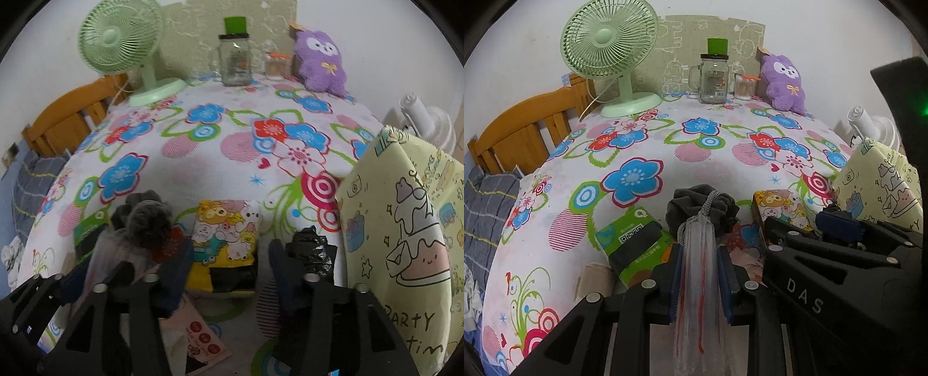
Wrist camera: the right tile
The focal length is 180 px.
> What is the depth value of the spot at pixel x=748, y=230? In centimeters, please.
About 17.2 cm.
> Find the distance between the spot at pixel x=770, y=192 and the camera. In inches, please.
About 6.9 in.
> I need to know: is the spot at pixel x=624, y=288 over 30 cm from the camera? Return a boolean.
False
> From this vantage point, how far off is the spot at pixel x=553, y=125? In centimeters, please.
About 50.8 cm.
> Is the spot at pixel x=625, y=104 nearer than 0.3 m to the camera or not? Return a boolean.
False
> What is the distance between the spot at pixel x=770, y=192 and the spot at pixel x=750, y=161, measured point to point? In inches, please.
About 3.6 in.
